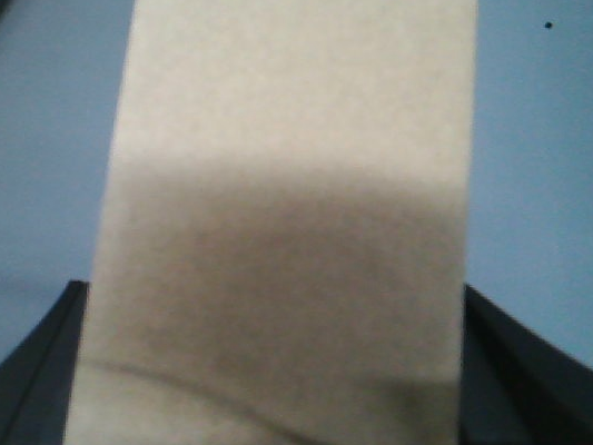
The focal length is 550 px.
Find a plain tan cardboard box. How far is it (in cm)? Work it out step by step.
Position in the image: (274, 308)
Edges: (110, 176), (466, 192)
Span in pixels = sqrt((466 - 110)^2 + (192 - 176)^2) = 356 px
Physical span: about 5.9 cm
Depth = focal length * physical span / span in pixels = 550 * 5.9 / 356 = 9.1 cm
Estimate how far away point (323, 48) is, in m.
0.093
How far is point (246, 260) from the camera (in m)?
0.087
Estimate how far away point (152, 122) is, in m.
0.093
